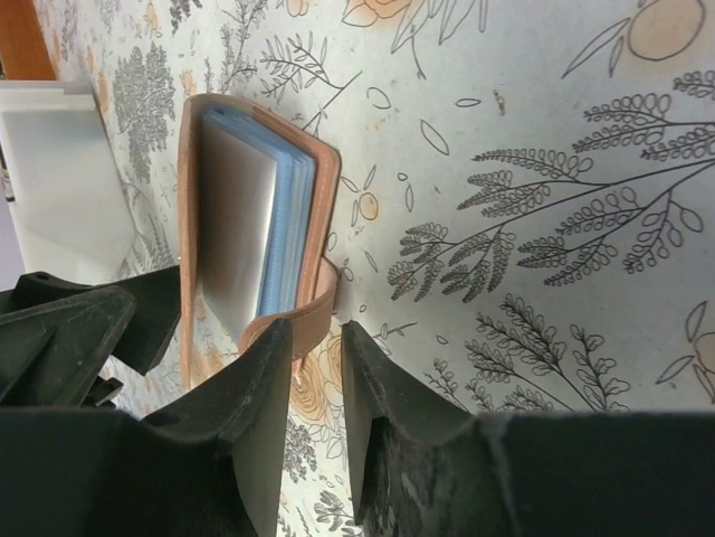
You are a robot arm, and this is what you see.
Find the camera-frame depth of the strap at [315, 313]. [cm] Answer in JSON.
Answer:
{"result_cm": 16.5}
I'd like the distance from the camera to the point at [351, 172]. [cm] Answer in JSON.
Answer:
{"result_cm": 16.5}
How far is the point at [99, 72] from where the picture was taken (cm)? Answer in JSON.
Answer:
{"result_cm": 37.4}
